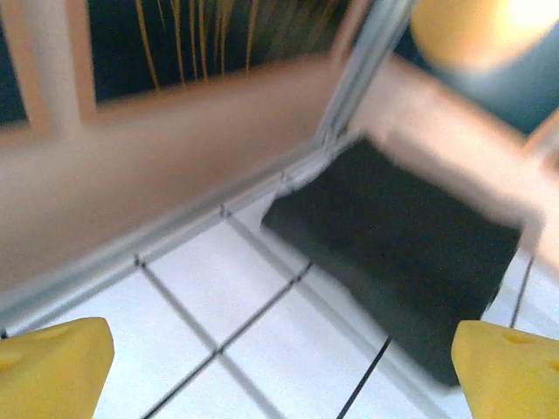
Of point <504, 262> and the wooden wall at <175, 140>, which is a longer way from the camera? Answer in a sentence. In terms of distance to the camera, between point <504, 262> and the wooden wall at <175, 140> the larger belongs to point <504, 262>.
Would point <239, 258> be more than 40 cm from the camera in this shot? No
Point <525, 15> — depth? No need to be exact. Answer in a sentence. From the viewpoint of this photo, point <525, 15> is 39 cm away.
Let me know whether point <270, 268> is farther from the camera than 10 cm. Yes
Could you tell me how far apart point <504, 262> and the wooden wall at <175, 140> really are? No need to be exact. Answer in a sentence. Taking depth into account, point <504, 262> and the wooden wall at <175, 140> are 36 cm apart.
